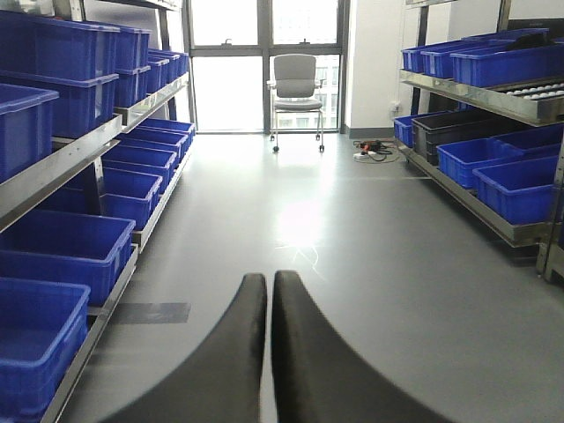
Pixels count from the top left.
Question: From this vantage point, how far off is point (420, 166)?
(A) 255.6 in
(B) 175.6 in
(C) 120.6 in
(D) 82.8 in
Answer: C

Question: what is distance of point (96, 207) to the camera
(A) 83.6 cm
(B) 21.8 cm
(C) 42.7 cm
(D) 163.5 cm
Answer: D

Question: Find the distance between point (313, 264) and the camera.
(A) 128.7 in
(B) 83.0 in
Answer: B

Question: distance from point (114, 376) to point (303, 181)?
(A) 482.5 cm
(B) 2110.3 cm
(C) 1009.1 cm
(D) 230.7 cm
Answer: D

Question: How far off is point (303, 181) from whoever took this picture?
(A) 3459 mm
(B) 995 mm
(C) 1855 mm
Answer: A

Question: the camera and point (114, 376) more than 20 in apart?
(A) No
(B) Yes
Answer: B

